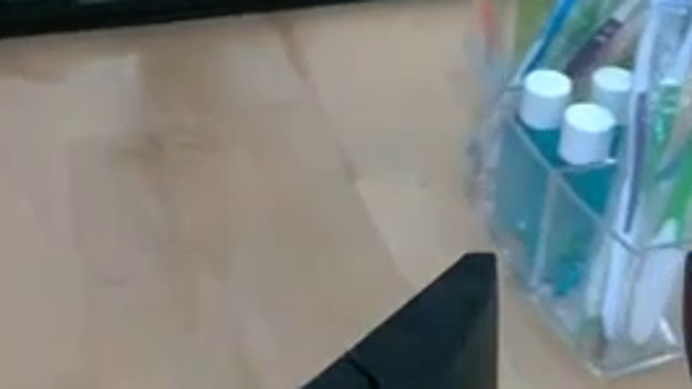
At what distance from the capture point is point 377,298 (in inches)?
16.25

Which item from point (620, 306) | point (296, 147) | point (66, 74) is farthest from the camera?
point (66, 74)

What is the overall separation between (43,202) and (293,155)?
0.425 feet

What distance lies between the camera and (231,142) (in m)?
0.510

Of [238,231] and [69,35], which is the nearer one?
[238,231]

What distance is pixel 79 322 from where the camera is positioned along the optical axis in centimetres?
40.4

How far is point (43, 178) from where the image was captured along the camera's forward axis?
0.482 meters

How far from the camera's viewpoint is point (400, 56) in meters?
0.588

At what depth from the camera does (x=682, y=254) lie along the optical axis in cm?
34.3

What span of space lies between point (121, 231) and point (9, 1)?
0.737 feet

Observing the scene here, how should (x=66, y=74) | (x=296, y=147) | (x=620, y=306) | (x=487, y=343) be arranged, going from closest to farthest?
1. (x=487, y=343)
2. (x=620, y=306)
3. (x=296, y=147)
4. (x=66, y=74)

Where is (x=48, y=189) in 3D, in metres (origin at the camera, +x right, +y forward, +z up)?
(-0.151, 0.477, 0.004)

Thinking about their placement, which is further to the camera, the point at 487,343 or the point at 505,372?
the point at 505,372

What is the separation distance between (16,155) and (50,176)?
2.8cm

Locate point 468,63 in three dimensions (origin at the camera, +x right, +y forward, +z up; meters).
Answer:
(0.087, 0.584, 0.091)

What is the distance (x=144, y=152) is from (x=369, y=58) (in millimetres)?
166

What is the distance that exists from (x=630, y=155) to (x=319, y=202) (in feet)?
0.591

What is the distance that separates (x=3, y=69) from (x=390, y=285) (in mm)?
301

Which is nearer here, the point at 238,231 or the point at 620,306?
the point at 620,306

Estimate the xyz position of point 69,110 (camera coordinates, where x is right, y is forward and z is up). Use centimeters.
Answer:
(-15.8, 53.3, 5.0)

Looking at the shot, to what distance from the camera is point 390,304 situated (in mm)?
410

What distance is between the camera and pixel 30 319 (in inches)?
15.98

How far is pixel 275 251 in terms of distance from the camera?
17.23 inches
